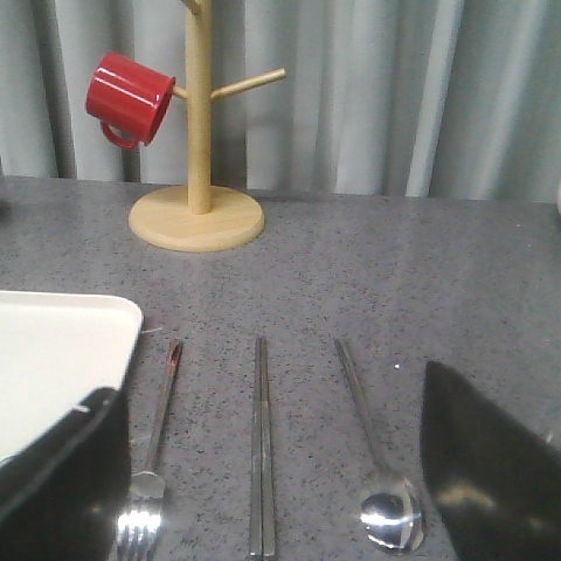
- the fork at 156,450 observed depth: 365 mm
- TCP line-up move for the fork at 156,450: Left 75 mm; down 166 mm
